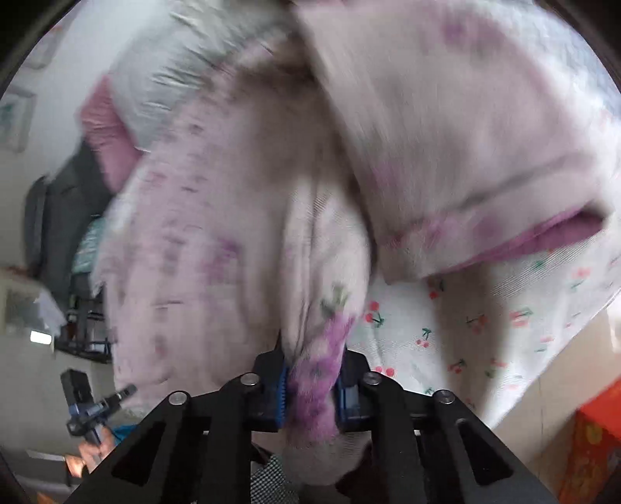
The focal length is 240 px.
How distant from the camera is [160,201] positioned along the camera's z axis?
381mm

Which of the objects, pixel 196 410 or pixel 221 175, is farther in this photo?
pixel 221 175

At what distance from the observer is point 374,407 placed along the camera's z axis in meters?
0.069

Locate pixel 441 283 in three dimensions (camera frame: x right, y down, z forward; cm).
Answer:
(7.5, 0.8, 12.5)

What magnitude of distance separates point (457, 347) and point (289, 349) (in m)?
0.093

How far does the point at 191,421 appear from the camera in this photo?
61 millimetres

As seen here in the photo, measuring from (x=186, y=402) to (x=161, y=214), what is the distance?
1.289 feet

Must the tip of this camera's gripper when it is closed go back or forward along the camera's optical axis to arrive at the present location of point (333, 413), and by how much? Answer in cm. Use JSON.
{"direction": "back", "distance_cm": 5.3}

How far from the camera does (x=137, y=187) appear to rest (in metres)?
0.490

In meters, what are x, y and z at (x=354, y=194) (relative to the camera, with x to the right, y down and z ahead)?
(0.020, -0.034, 0.104)

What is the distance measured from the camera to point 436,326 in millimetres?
122

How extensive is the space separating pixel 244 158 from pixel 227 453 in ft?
0.902

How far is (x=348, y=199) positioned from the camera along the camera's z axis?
10.4cm

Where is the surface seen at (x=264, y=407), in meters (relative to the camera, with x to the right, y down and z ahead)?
(-0.016, 0.045, 0.069)

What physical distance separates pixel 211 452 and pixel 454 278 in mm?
139

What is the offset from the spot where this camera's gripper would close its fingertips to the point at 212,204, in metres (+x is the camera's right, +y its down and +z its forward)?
(-0.120, -0.116, 0.135)

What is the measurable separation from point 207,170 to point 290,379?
314 millimetres

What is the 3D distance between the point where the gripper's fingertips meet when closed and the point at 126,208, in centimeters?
75.0

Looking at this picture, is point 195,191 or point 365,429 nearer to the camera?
point 365,429

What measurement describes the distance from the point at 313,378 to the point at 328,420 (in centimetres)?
1.7

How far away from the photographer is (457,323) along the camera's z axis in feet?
0.379

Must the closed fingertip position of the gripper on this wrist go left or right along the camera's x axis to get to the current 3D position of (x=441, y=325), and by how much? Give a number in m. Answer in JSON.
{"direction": "right", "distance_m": 0.073}

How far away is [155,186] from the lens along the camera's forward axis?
43.1 cm

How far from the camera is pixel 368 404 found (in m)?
0.071

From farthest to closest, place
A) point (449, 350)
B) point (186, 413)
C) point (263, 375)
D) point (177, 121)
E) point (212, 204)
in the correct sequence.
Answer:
point (177, 121)
point (212, 204)
point (449, 350)
point (263, 375)
point (186, 413)

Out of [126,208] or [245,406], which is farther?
[126,208]

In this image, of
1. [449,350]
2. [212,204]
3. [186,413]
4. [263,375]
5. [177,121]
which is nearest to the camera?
[186,413]
